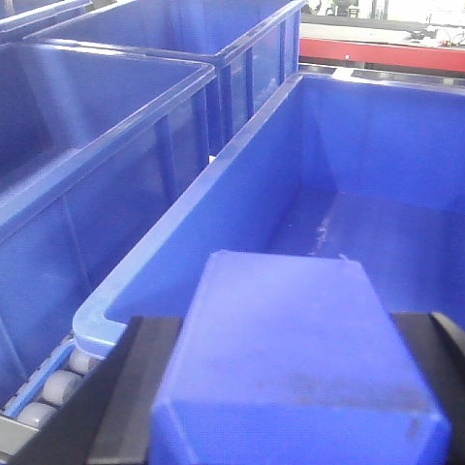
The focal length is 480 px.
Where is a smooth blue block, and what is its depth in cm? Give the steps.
Location: (291, 350)
Opposite edges: (170, 358), (412, 358)
Size in pixels = 412 - 170 = 242 px
Real size: about 3.8 cm
Depth = focal length * real size / size in pixels = 480 * 3.8 / 242 = 7.5 cm
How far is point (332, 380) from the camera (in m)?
0.070
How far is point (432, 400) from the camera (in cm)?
6.8
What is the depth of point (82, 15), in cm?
86.8
